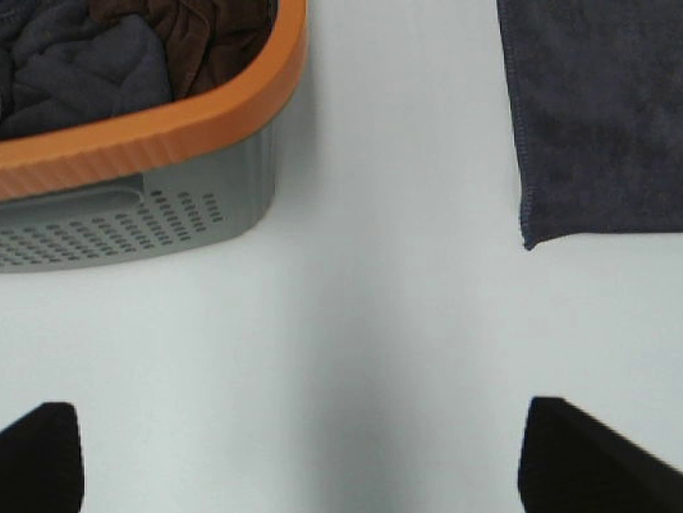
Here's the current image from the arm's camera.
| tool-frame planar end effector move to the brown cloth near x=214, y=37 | 4.3 centimeters left and 7.3 centimeters up. |
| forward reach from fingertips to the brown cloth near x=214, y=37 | 26.7 centimeters. |
